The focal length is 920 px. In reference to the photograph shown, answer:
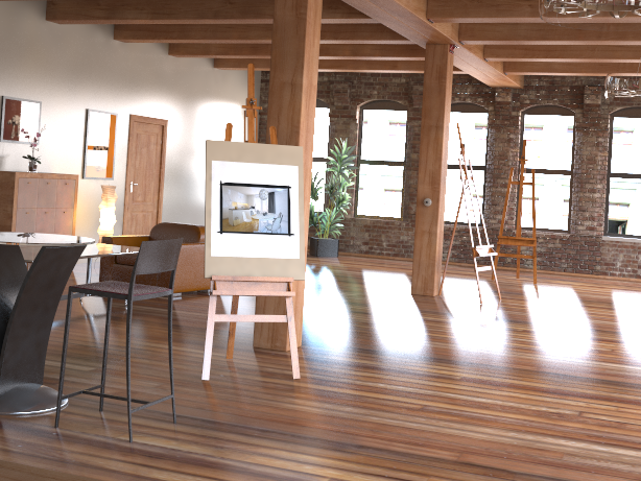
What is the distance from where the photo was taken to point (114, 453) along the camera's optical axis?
445cm

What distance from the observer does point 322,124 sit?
56.1 ft

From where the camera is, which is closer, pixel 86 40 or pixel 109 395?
pixel 109 395

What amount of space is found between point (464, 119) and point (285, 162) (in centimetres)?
1015

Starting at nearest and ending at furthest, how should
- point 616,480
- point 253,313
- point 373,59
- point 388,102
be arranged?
point 616,480
point 253,313
point 373,59
point 388,102

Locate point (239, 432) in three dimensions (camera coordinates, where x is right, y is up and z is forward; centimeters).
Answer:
(-42, -99, 491)

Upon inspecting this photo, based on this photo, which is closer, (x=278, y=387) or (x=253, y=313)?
(x=278, y=387)

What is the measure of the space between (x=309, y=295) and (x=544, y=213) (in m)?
6.42

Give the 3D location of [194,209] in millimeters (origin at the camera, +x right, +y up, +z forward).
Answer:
(-2090, 528, 15428)

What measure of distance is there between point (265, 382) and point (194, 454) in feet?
5.38

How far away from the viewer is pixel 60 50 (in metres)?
11.8

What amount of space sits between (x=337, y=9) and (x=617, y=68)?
16.9ft

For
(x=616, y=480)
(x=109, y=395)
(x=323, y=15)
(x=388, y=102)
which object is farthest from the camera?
(x=388, y=102)

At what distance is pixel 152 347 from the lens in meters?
7.05

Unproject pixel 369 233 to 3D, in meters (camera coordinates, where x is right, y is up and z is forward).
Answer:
(0.87, 0.14, 16.66)

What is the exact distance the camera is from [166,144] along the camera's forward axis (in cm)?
1442

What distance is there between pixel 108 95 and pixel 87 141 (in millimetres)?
803

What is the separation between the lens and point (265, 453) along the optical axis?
4.58 meters

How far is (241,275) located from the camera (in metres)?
6.24

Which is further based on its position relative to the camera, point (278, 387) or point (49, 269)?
point (278, 387)

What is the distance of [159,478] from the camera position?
13.5 feet

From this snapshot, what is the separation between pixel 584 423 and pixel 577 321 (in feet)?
14.6

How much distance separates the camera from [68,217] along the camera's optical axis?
38.3 ft
